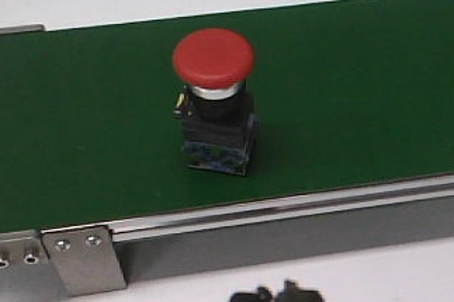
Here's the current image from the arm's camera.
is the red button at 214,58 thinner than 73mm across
Yep.
